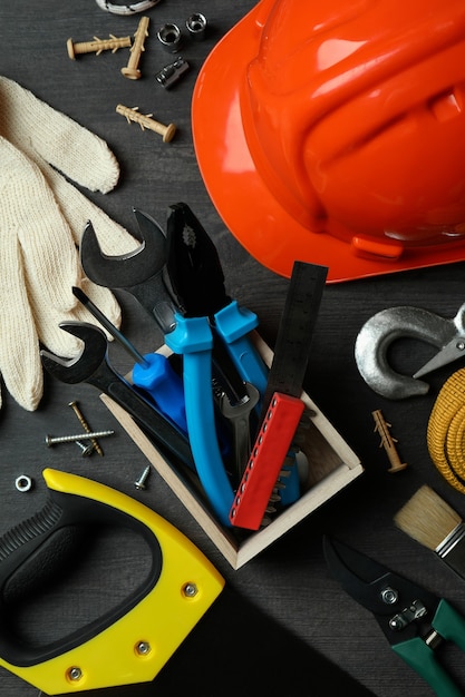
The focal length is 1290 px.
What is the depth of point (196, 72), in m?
0.84
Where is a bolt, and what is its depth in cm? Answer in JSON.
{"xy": [75, 438], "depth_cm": 83.2}
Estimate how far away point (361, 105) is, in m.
0.71
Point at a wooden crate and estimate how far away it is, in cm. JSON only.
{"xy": [313, 494], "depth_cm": 76.7}
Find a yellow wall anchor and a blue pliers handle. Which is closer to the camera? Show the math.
Yellow wall anchor: pixel (97, 46), depth ≈ 83.8 cm
Blue pliers handle: pixel (201, 409), depth ≈ 75.1 cm
Comparison: 75.1 < 83.8
Answer: blue pliers handle
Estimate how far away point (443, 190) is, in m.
0.73
